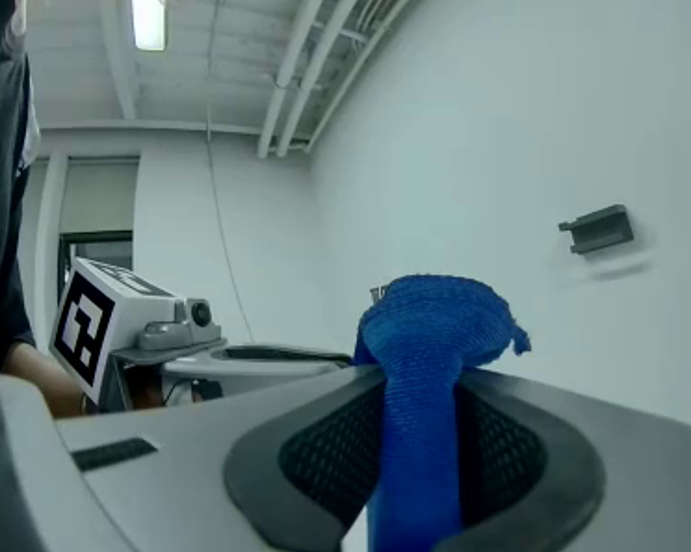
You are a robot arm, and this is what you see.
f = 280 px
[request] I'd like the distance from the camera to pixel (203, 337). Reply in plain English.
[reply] Maybe 0.208 m.
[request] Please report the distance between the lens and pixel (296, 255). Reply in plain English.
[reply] That's 2.483 m.
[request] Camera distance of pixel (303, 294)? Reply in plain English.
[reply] Roughly 2.443 m from the viewpoint.
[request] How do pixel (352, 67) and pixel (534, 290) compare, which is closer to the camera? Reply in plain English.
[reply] That would be pixel (534, 290).
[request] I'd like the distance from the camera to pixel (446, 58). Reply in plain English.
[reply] It's about 0.946 m away.
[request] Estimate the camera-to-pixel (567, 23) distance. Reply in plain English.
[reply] Looks like 0.454 m.
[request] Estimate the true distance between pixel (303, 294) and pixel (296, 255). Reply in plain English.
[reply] It comes to 0.339 m.
